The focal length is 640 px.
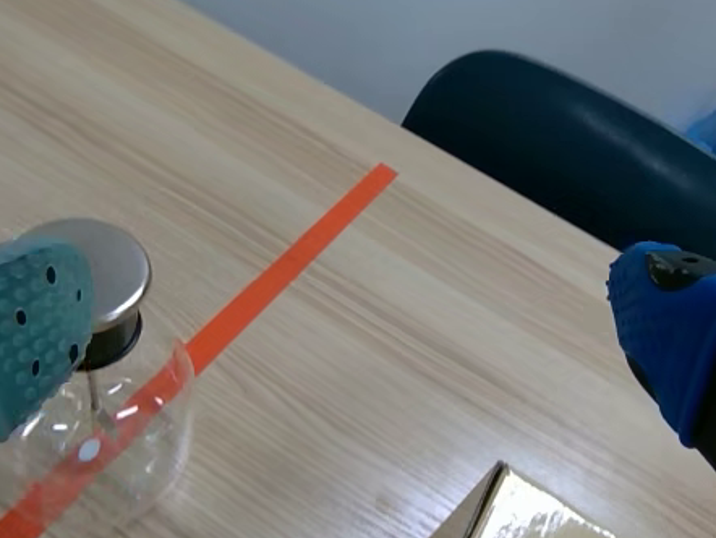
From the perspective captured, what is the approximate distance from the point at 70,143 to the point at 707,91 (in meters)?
1.78

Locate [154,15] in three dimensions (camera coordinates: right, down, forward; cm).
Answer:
(-20.0, -25.1, 63.3)

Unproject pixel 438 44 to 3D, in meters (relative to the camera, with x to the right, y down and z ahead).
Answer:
(0.159, -0.443, 1.229)

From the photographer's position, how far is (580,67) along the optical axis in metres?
1.44

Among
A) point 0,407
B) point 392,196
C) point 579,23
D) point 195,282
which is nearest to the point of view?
point 0,407

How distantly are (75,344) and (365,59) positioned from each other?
1.15 m

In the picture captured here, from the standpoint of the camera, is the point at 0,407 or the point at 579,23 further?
the point at 579,23

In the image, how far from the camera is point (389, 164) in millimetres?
563

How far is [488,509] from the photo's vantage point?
260 mm

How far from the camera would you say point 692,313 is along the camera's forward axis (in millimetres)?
86

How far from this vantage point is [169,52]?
0.60 meters

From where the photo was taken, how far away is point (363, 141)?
1.889ft

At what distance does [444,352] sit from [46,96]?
37.4 cm

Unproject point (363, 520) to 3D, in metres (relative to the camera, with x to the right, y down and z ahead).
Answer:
(0.004, 0.138, 0.351)

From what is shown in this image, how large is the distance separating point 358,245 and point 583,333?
18.7 centimetres

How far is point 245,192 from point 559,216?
0.969 ft

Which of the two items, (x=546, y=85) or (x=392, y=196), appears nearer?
(x=392, y=196)

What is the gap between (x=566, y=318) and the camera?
1.597 ft

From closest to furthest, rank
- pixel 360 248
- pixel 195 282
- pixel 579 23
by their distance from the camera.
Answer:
1. pixel 195 282
2. pixel 360 248
3. pixel 579 23

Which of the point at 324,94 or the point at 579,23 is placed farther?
the point at 579,23

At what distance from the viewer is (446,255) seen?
50.3cm

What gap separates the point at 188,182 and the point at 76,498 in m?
0.24

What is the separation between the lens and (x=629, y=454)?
0.41 m
